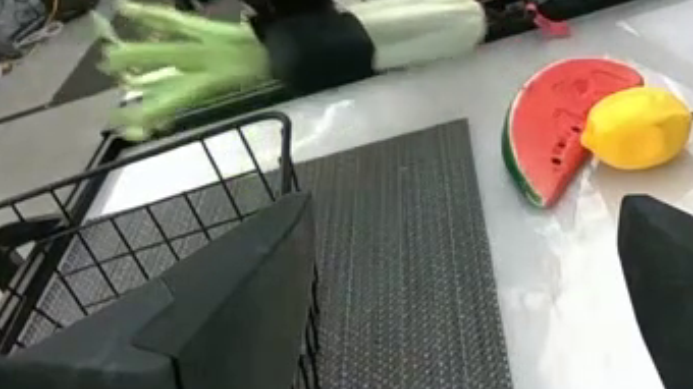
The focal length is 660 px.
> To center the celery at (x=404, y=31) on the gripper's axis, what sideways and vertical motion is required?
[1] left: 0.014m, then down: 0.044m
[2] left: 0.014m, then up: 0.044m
1
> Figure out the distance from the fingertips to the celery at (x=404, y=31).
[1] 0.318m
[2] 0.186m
1
